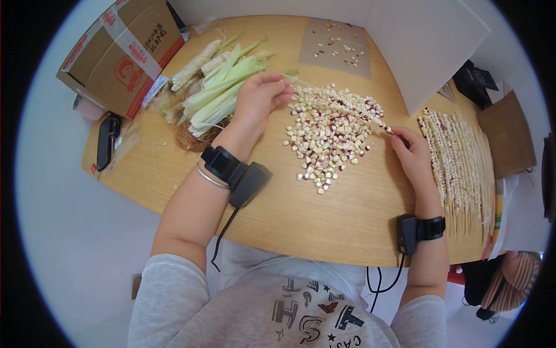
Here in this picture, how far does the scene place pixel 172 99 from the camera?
304mm

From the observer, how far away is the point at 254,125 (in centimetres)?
24.0

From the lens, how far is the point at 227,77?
280mm

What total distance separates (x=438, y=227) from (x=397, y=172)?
0.129m

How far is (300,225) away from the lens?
10.79 inches

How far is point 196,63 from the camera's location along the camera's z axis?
0.307 meters

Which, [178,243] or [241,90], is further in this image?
[241,90]

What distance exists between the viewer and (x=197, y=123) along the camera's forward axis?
266mm

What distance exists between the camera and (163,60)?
1.048 feet

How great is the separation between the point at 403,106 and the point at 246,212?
15.48 inches

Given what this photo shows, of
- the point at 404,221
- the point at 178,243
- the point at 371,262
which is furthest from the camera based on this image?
the point at 371,262

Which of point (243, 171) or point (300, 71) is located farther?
point (300, 71)

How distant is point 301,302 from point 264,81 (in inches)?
13.90

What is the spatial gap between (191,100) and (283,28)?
1.068 ft

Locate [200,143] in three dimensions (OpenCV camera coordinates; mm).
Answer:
(-151, -61, 288)

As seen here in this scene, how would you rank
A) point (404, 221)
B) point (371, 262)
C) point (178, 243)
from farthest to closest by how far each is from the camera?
point (371, 262) → point (404, 221) → point (178, 243)

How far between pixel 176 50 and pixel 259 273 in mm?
625

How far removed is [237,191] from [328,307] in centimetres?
23.0

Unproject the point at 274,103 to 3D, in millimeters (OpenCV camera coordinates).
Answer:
(-20, -128, 288)

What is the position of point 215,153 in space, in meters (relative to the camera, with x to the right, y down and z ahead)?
(-0.095, -0.033, 0.227)

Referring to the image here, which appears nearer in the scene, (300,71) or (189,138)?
(189,138)

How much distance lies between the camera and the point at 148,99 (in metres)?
0.312

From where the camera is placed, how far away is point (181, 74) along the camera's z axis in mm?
305
